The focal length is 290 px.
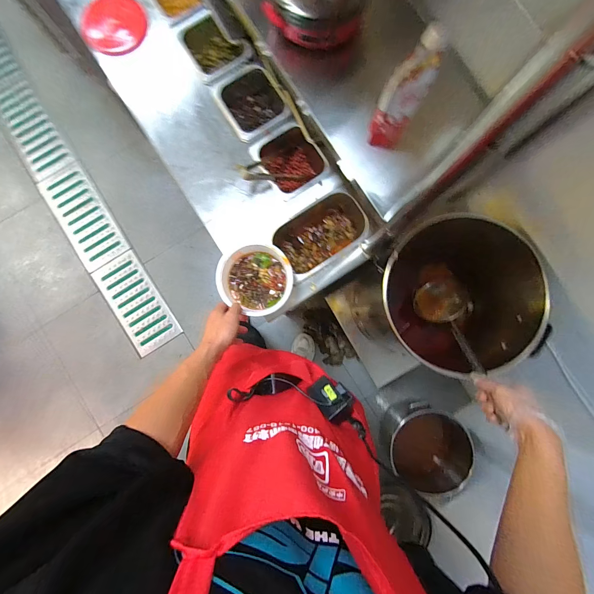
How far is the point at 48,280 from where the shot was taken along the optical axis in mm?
1488

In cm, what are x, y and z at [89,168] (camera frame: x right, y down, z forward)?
(-107.2, -66.7, 152.5)

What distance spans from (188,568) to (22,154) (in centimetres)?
208.3

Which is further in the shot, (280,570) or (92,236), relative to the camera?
(92,236)

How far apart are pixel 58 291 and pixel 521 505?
1904 mm

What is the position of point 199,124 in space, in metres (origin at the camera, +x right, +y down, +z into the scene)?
(-0.249, -0.440, 0.753)

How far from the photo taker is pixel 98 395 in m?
1.421

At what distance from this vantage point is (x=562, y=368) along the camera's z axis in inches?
30.62

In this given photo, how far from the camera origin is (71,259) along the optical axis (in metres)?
1.462

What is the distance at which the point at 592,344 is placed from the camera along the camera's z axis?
0.670 metres

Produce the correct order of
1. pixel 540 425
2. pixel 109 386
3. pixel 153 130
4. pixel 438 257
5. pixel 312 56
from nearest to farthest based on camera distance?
1. pixel 540 425
2. pixel 312 56
3. pixel 153 130
4. pixel 438 257
5. pixel 109 386

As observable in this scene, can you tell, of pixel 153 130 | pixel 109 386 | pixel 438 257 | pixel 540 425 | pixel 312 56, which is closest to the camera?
pixel 540 425

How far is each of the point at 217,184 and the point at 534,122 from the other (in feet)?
2.114

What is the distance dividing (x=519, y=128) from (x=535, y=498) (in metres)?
0.559

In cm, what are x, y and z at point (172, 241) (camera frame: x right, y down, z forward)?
(-63.1, -28.2, 149.8)

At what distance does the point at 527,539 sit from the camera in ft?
1.203

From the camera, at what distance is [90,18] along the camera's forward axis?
78.2cm

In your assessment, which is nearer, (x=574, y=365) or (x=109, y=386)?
(x=574, y=365)

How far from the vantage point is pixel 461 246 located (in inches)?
33.59

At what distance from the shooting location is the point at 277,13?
524mm

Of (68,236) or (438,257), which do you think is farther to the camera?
(68,236)

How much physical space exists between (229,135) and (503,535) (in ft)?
3.033

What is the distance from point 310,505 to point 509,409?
1.309ft
